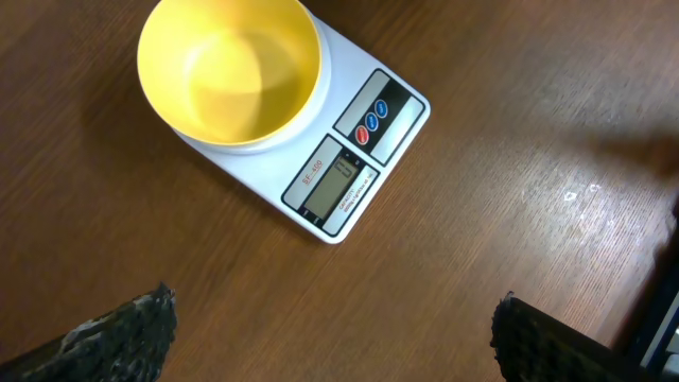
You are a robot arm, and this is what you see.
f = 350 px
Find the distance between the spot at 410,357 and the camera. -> 29 centimetres.
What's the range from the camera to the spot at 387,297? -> 29 centimetres.
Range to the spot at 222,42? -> 27 centimetres.
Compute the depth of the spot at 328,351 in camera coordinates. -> 29 centimetres.
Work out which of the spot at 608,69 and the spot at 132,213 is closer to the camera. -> The spot at 132,213.
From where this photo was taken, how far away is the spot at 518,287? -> 30 centimetres.
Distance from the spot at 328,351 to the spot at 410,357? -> 7 centimetres.
